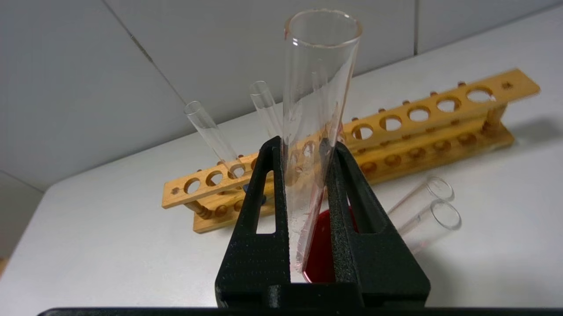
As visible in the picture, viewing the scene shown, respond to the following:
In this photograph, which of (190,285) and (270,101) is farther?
(190,285)

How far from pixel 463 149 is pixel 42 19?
0.580 meters

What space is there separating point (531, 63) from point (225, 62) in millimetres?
451

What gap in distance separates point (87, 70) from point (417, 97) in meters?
0.521

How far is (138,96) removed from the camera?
501 millimetres

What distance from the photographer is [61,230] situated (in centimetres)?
52.8

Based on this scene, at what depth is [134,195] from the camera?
511 mm

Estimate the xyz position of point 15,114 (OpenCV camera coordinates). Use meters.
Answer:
(-0.461, -0.072, 0.492)

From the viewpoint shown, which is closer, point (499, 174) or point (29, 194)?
point (499, 174)

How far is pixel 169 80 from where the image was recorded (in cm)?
48.6

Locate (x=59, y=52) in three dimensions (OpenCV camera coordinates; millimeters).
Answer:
(-333, -157, 426)

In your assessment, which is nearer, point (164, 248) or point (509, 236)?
point (509, 236)

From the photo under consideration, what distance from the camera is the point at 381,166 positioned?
14.17 inches

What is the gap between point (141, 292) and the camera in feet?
1.262

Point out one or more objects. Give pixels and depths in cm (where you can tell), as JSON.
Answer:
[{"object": "blue tube", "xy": [211, 132], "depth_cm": 27.5}, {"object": "glass tube", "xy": [321, 66]}]

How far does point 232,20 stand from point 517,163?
415 mm

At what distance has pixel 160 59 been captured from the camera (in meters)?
0.457

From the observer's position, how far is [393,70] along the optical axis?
0.479 meters
